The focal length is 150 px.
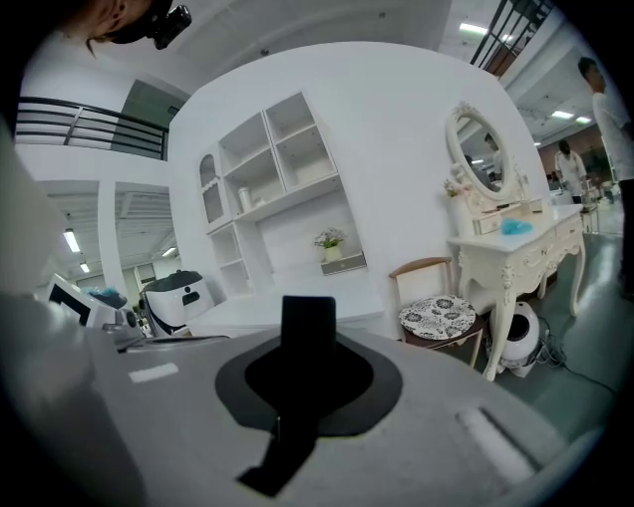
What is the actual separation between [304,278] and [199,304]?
0.95 meters

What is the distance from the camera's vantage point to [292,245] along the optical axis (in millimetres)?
1049

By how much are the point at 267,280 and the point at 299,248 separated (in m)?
0.32

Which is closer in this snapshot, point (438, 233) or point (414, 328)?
point (414, 328)

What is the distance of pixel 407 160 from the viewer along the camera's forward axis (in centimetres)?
75.2

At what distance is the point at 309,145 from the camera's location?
2.670 feet

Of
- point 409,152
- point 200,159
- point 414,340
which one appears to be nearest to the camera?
point 414,340

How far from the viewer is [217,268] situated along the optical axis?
0.95 metres

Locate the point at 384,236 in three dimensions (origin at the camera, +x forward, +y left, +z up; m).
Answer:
(0.868, -0.411, 0.103)

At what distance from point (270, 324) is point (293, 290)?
0.34 meters

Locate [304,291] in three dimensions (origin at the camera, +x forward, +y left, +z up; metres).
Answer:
(0.720, 0.061, -0.186)

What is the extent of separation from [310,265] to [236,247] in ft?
2.09

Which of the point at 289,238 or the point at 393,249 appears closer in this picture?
the point at 393,249

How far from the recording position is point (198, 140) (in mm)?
1153

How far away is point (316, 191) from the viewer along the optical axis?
830mm

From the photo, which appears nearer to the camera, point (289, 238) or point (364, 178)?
point (364, 178)

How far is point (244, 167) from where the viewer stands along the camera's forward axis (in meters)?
0.83

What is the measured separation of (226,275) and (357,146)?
1.25m

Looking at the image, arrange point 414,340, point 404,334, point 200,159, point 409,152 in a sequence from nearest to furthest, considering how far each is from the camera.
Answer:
point 414,340, point 404,334, point 409,152, point 200,159

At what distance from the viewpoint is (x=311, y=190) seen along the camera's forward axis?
0.79m

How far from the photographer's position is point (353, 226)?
36.11 inches

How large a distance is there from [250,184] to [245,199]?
24.8 cm

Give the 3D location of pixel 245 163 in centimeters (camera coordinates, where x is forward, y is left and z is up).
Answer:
(78.7, 43.7, 55.1)
